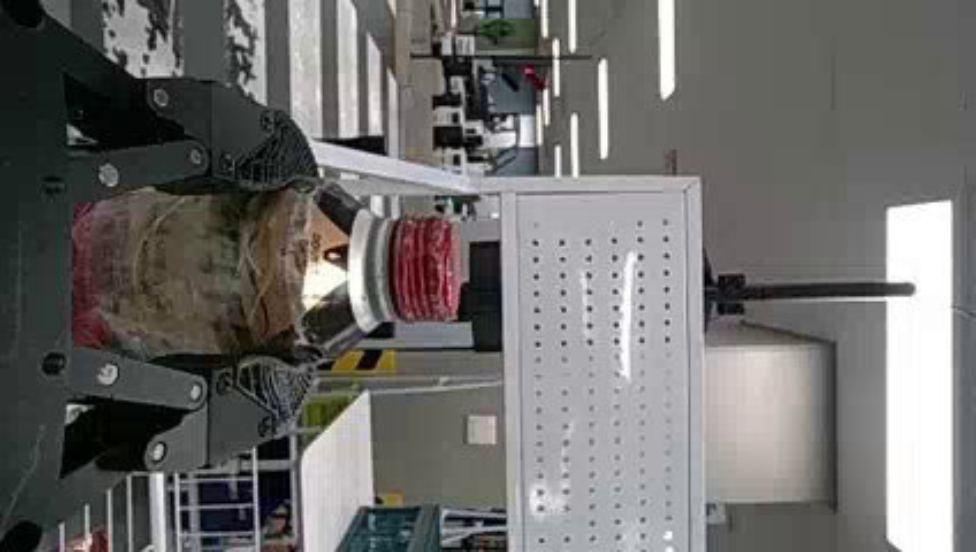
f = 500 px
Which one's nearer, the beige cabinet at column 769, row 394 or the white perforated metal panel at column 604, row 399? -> the white perforated metal panel
